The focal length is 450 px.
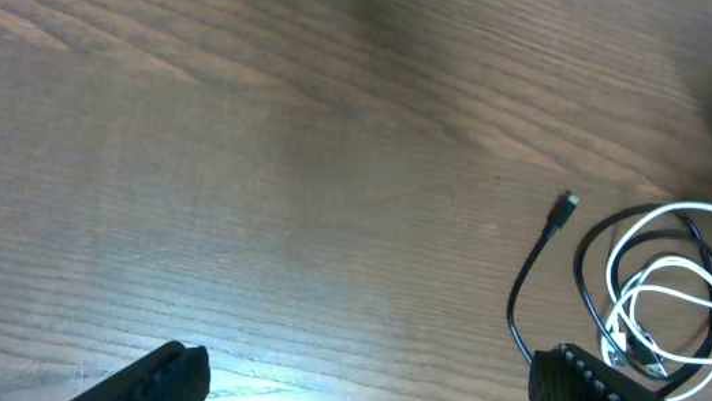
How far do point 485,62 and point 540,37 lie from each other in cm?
5.2

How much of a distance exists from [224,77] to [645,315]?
357mm

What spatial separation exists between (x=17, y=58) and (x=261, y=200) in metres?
0.16

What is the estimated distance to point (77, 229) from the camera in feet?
0.86

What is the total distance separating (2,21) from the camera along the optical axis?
0.865 ft

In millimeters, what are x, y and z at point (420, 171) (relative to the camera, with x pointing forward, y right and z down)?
(307, 45, -20)

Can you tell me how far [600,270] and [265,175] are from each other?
258 millimetres

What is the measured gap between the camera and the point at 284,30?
296mm

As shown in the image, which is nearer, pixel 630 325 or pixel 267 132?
pixel 267 132

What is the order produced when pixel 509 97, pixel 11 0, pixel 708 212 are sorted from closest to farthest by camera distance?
pixel 11 0 → pixel 509 97 → pixel 708 212

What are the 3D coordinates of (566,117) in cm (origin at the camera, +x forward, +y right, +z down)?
(33.4, 16.1, -6.4)

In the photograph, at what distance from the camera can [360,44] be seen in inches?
12.02

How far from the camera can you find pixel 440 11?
0.32 meters

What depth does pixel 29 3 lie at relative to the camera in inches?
10.52

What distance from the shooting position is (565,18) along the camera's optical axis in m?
0.34

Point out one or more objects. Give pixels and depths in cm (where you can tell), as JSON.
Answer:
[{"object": "small plug", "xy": [565, 205], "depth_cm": 32.7}, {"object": "white cable", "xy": [689, 207]}]

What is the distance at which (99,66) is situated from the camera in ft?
0.89
